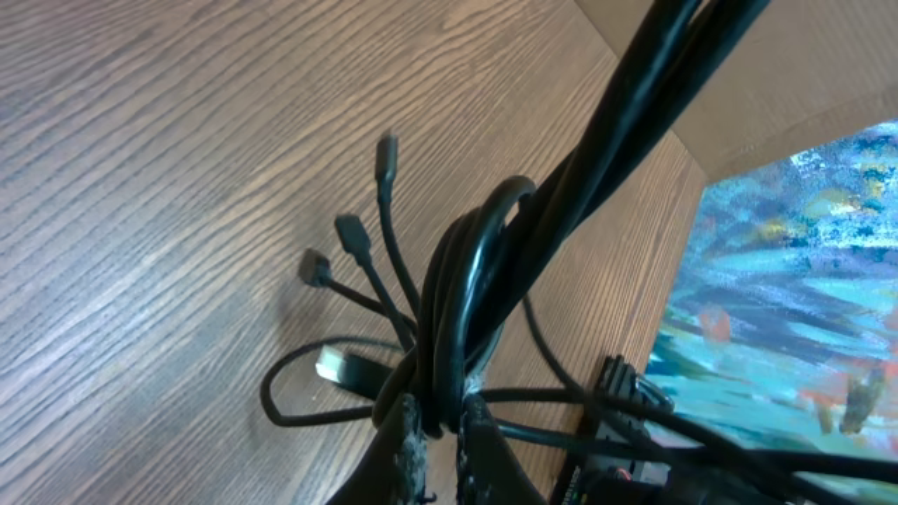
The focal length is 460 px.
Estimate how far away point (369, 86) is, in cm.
41.3
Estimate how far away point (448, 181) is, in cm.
43.3
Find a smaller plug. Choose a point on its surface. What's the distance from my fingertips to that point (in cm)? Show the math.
Where the fingertips would meet: at (446, 414), depth: about 9.5 cm
Smaller plug: at (316, 275), depth: about 34.1 cm
Forward = object depth - fingertip depth = 34.1 - 9.5 = 24.6 cm
Right of the fingertips: about -9.9 cm
Down from the fingertips: about -1.7 cm
Distance = sqrt(forward^2 + right^2 + down^2) = sqrt(24.6^2 + (-9.9)^2 + (-1.7)^2) = 26.6 cm
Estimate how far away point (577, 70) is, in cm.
59.9
